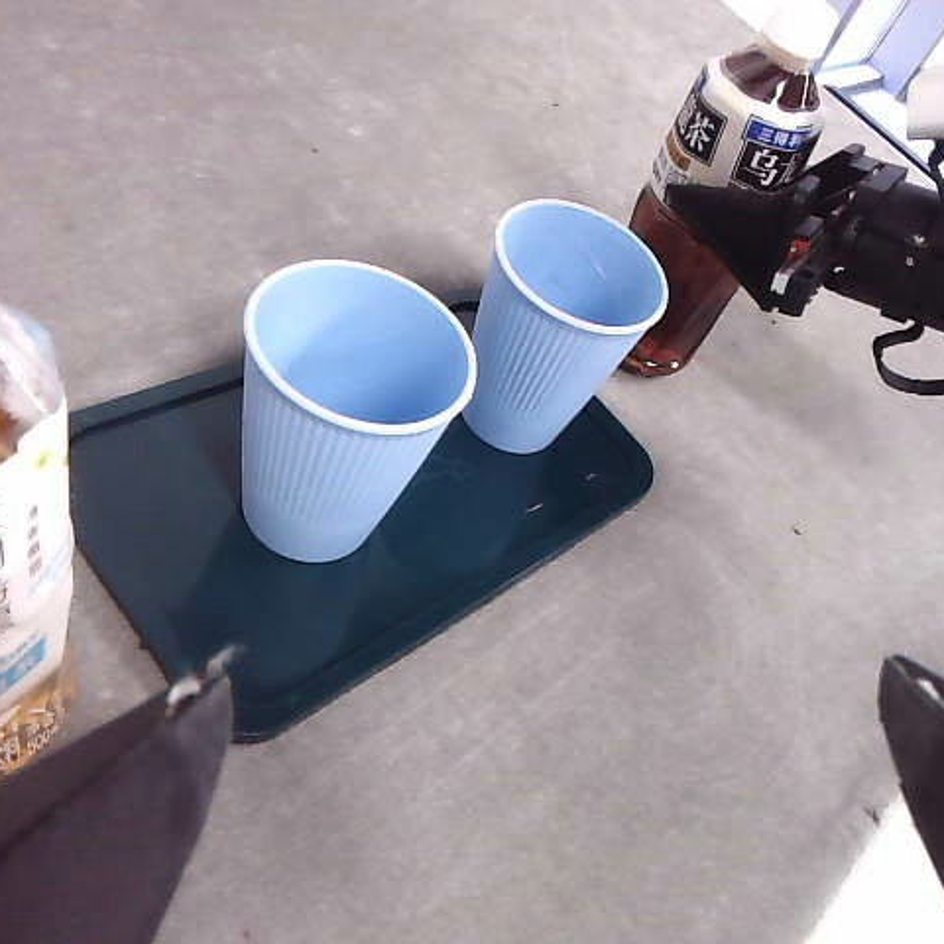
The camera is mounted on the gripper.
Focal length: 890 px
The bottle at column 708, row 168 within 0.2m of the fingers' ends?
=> no
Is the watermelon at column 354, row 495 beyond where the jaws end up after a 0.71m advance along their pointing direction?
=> I can't see the watermelon here.
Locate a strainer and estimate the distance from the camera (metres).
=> The camera can't see the strainer from here.
